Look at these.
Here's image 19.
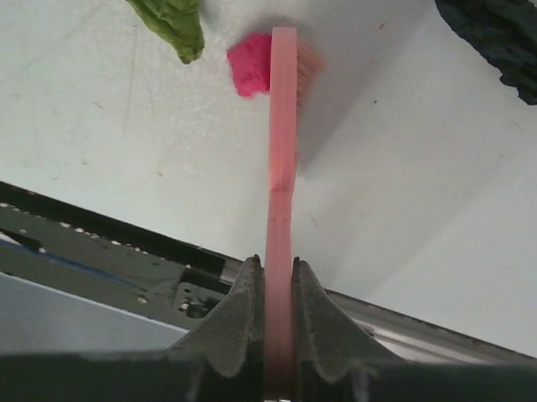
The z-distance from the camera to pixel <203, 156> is 0.305 m.
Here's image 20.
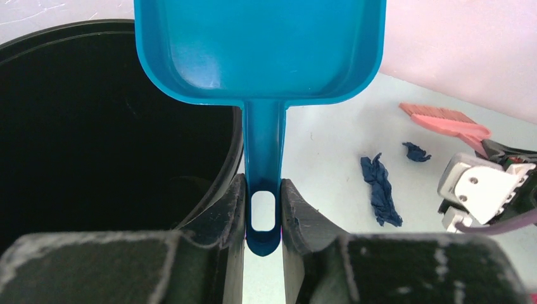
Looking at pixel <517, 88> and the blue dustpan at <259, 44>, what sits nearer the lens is the blue dustpan at <259, 44>.
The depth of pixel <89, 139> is 0.310 m.
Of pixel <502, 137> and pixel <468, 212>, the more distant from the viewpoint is pixel <502, 137>.
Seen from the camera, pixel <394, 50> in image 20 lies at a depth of 0.555 m.
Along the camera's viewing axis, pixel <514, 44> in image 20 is 0.455 m out.
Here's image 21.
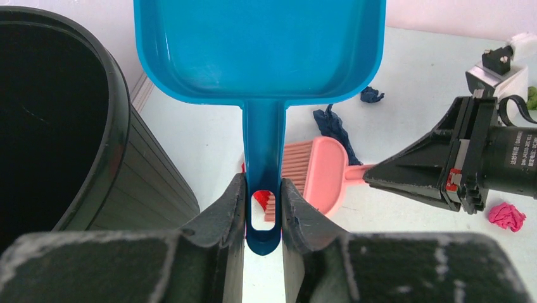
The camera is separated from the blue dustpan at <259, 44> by 0.139 m.
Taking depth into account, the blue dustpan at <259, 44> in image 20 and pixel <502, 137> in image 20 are 0.590 m apart.
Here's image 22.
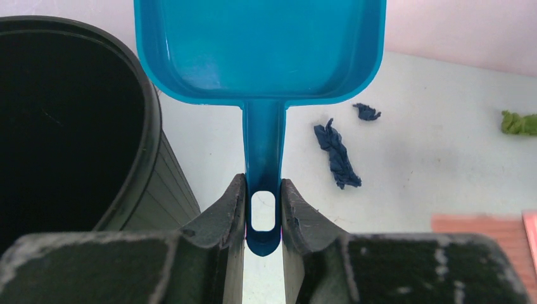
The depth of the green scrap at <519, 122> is 0.462 m.
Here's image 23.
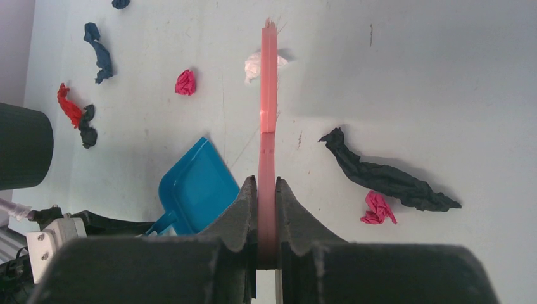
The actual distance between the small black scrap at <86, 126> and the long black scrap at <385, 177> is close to 0.564 m.
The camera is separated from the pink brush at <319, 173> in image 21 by 0.340 m.
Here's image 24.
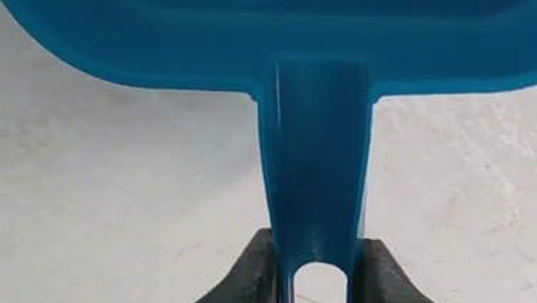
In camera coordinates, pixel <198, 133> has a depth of 0.172 m.
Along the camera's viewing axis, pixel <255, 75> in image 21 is 0.141 m out.
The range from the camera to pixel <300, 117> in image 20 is 0.539 m.
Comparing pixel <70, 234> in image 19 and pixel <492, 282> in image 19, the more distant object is pixel <70, 234> in image 19.
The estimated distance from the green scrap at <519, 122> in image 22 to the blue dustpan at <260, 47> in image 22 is 0.540 m.
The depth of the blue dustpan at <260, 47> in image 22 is 0.140 m.
